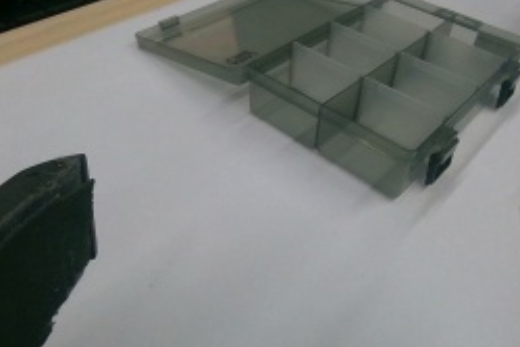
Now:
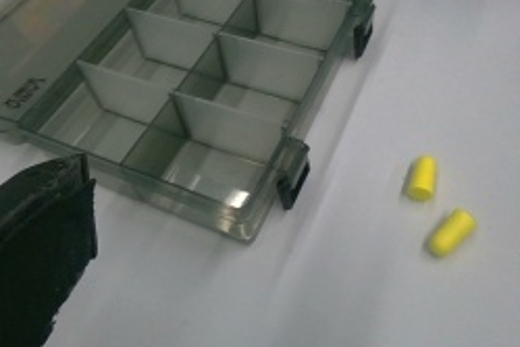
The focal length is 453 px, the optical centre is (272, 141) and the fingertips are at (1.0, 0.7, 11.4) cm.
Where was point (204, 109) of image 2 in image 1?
[383, 94]
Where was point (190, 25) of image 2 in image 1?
[379, 43]
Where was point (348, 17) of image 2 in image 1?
[501, 70]
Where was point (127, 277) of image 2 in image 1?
[292, 194]
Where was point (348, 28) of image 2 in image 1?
[498, 79]
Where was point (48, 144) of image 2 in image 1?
[269, 82]
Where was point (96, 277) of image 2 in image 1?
[264, 188]
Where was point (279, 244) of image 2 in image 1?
[416, 207]
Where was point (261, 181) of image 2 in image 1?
[423, 145]
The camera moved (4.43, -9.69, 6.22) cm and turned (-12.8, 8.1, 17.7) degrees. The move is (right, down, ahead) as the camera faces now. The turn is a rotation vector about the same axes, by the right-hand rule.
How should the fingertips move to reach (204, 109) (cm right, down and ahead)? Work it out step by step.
Match in image 1: (383, 94)
Lens distortion: small
Corrected for the turn = (383, 94) rotated by (12.8, -8.1, -17.7) degrees = (286, -32)
Parallax in y = -32 - 109 = -141 px
Pixels from centre = -32 - 141 = -173 px
Depth = (focal length * move down - pixels from centre * move ahead) / parallax = (453 * (-9.69) - (-173) * 6.22) / (-141) = (-4389.57 - (-1076.06)) / (-141) = -3313.51 / (-141) = 23.5 cm
Right of the camera = (x - centre x) * depth / focal length = (204 - 272) * 23.5 / 453 = -3.5 cm
Down from the camera = (y - centre y) * depth / focal length = (109 - 141) * 23.5 / 453 = -1.7 cm
From the fingertips = (right, down, depth) - fingertips = (-3.5, -1.7, 23.5) - (1.0, 0.7, 11.4) = (-4.5, -2.4, 12.1) cm
Between the fingers? no
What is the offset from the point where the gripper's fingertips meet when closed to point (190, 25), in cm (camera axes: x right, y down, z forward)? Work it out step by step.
Match in image 1: (379, 43)
Lens distortion: small
Corrected for the turn = (379, 43) rotated by (12.8, -8.1, -17.7) degrees = (267, -87)
Parallax in y = -87 - 25 = -112 px
Pixels from centre = -87 - 141 = -228 px
Depth = (focal length * move down - pixels from centre * move ahead) / parallax = (453 * (-9.69) - (-228) * 6.22) / (-112) = (-4389.57 - (-1418.16)) / (-112) = -2971.41 / (-112) = 26.5 cm
Right of the camera = (x - centre x) * depth / focal length = (190 - 272) * 26.5 / 453 = -4.8 cm
Down from the camera = (y - centre y) * depth / focal length = (25 - 141) * 26.5 / 453 = -6.8 cm
From the fingertips = (right, down, depth) - fingertips = (-4.8, -6.8, 26.5) - (1.0, 0.7, 11.4) = (-5.8, -7.5, 15.1) cm
Between the fingers? no
